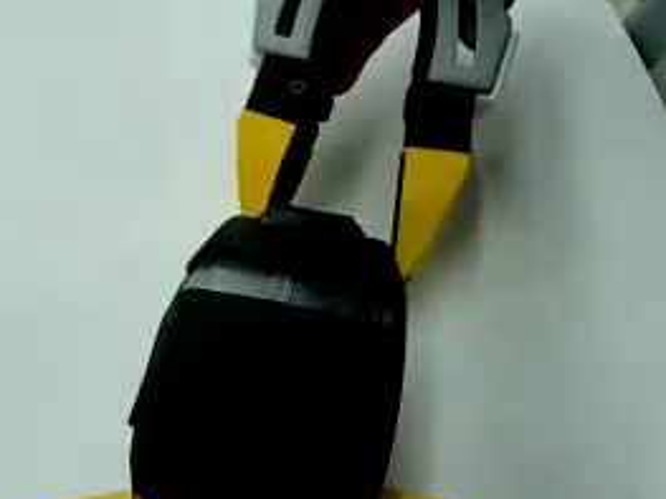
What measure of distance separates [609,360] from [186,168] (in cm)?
18.7

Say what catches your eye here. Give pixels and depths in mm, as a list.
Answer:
- case [269,406]: 75 mm

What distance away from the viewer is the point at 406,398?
0.166m

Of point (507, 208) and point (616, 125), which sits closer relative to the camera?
point (507, 208)

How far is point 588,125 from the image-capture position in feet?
0.876

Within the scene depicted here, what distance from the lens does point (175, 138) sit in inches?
9.01

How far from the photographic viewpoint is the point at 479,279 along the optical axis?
0.197 meters

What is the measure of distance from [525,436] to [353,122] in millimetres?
156

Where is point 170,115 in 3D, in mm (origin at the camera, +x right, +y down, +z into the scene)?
(-76, -64, 239)

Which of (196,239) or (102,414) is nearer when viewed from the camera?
(102,414)

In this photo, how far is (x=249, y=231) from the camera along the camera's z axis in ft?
0.300

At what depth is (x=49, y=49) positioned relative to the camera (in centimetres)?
27.2

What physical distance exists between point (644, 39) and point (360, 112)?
0.925 ft

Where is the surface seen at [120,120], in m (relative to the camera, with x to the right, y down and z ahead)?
(-0.100, -0.062, 0.235)

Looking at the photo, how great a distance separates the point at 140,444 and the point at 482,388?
0.416 ft

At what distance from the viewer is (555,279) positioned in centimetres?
20.1

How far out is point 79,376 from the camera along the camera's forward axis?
6.22 inches

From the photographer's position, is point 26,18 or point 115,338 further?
point 26,18
